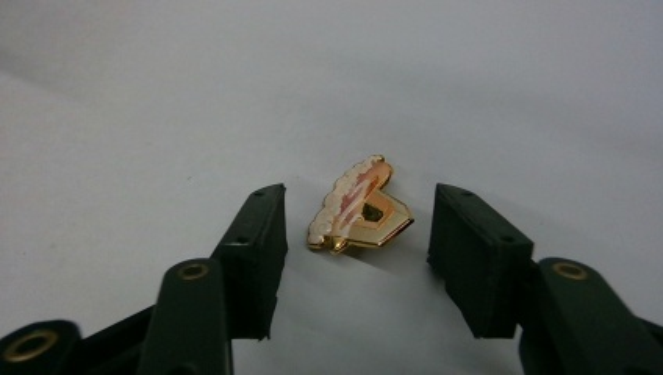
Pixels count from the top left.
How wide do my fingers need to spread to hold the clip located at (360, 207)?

28 millimeters, roughly.

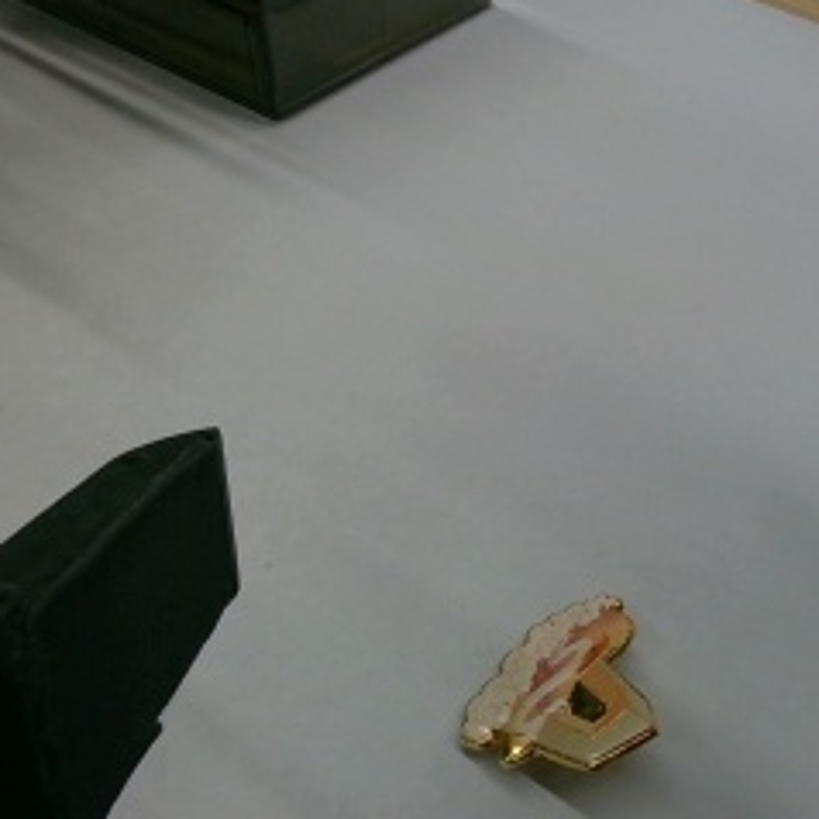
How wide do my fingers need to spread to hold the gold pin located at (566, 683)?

30 millimeters, roughly.

